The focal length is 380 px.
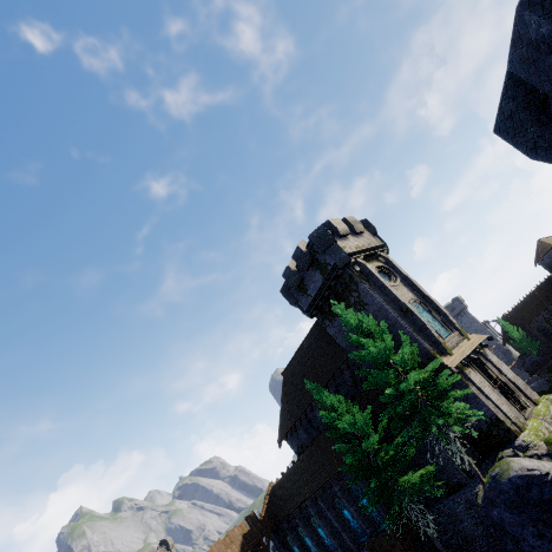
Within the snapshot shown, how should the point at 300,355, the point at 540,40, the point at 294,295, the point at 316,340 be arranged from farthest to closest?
1. the point at 300,355
2. the point at 316,340
3. the point at 294,295
4. the point at 540,40

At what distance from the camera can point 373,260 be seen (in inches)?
1215

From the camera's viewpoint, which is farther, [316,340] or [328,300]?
[316,340]

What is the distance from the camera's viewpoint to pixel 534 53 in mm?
6168

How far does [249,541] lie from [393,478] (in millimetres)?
20303

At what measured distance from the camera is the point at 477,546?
67.7ft

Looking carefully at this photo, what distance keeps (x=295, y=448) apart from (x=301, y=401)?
6.08m

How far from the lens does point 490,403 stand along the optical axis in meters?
22.7

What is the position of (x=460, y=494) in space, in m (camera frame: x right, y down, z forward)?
(11.61, 13.66, 21.47)

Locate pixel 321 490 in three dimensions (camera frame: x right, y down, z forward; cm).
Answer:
(404, 1832, 3070)

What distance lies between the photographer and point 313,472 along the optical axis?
3245 centimetres

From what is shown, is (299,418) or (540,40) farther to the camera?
(299,418)

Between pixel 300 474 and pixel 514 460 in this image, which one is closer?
pixel 514 460

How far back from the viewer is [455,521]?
71.4 ft

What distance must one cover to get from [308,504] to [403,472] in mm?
14085

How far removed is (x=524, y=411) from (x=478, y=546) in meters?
8.94

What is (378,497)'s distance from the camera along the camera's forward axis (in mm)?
21113

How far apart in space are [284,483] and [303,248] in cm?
2442

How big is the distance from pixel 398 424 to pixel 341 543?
58.3 ft

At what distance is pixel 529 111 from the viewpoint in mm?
8021

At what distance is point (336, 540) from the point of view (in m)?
31.1

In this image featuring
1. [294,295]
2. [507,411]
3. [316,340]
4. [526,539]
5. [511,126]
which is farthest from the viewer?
[316,340]

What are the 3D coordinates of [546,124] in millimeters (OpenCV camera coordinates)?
(5882, -3263, 7814)
